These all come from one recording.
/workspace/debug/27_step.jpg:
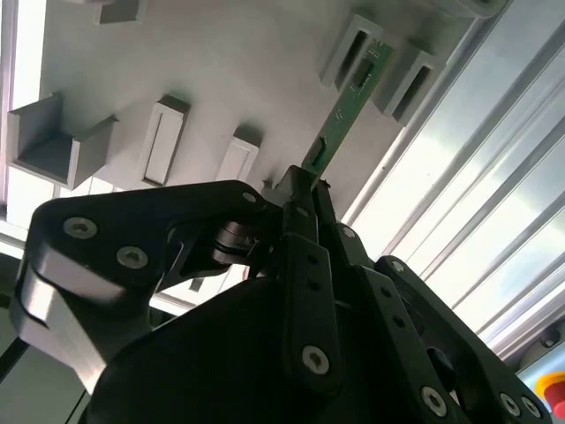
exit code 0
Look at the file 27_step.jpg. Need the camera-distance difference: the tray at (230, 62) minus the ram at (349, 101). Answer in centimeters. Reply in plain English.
Something like 3.8 cm.
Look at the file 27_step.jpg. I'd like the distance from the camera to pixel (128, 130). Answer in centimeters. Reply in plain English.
Roughly 21.7 cm.
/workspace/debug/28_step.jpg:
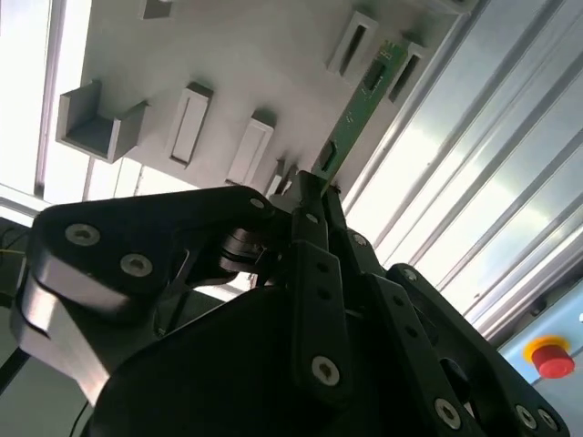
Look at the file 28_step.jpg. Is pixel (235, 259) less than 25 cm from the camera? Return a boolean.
True
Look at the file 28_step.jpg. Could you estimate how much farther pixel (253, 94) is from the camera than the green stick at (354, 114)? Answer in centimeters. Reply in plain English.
Depth difference is 8.6 cm.
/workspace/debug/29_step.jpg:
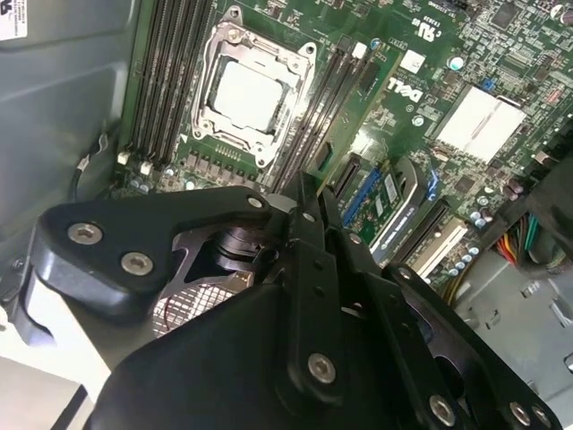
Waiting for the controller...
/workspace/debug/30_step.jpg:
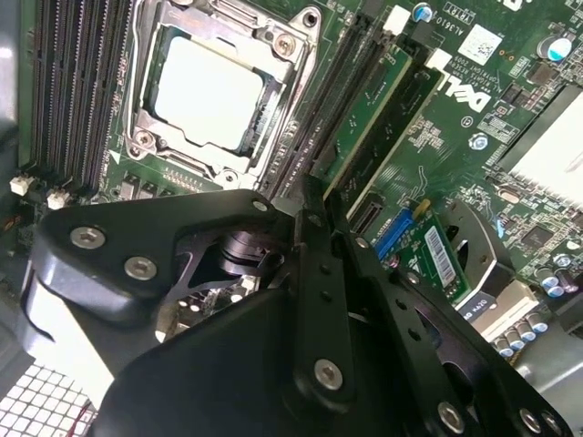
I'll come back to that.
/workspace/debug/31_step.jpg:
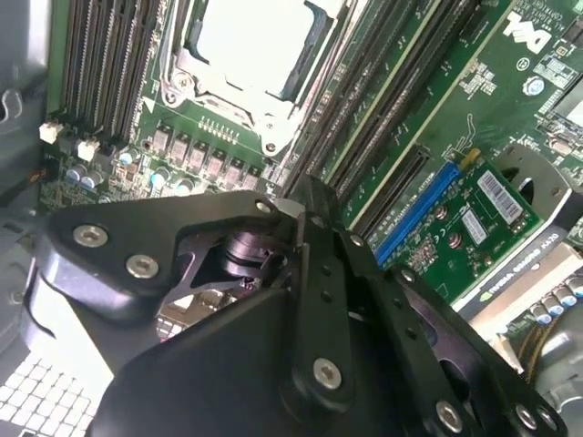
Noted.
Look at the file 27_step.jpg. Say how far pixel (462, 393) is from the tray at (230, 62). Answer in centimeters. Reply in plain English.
Approximately 18.2 cm.
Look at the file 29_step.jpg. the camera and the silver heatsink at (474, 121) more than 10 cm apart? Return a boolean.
True
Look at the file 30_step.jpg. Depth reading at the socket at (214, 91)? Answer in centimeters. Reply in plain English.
Looks like 16.0 cm.
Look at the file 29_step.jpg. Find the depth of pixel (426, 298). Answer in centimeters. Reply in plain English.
Looks like 11.3 cm.
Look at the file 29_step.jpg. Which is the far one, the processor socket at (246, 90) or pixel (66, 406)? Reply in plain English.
Pixel (66, 406) is more distant.
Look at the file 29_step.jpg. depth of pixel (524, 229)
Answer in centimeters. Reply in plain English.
Somewhere near 25.8 cm.
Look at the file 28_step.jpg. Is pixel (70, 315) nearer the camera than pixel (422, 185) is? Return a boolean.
True
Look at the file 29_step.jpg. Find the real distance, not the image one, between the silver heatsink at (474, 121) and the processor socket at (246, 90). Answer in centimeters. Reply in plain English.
16.1 cm or so.
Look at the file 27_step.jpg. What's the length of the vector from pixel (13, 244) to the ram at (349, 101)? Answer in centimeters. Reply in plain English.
approx 28.9 cm
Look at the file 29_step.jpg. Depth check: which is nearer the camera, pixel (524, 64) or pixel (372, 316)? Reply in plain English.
It's pixel (372, 316).
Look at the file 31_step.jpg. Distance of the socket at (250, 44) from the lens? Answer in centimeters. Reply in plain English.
That's 15.7 cm.
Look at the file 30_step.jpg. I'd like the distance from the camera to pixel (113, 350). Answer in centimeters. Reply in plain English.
It's 6.7 cm away.
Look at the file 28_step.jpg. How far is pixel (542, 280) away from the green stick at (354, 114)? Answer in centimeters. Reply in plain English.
roughly 27.8 cm
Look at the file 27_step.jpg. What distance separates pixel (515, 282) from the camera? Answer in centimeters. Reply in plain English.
Around 27.4 cm.
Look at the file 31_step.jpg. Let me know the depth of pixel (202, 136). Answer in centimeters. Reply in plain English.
It's roughly 19.0 cm from the lens.
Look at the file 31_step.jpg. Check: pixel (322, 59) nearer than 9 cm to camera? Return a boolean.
False
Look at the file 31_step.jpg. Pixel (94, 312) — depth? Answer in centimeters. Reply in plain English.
Roughly 7.0 cm from the viewpoint.
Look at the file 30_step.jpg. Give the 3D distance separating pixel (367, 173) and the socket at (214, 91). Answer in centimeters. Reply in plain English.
approx 7.7 cm
